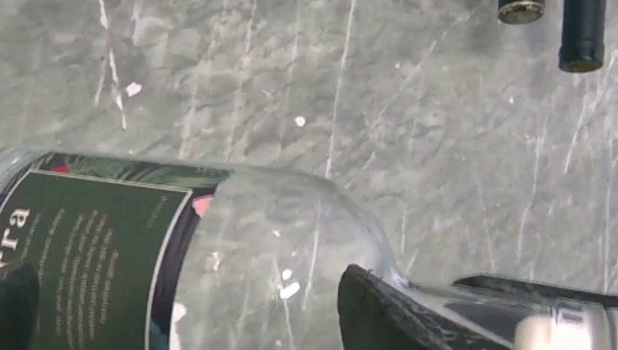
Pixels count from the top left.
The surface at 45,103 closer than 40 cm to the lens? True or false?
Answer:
True
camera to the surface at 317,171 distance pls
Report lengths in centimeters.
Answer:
~37.2 cm
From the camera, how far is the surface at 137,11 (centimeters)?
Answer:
~29.7 cm
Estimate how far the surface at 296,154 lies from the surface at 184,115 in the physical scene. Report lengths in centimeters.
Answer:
~8.1 cm
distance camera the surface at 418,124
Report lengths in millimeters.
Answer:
~435 mm
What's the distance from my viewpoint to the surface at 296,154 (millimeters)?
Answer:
~362 mm
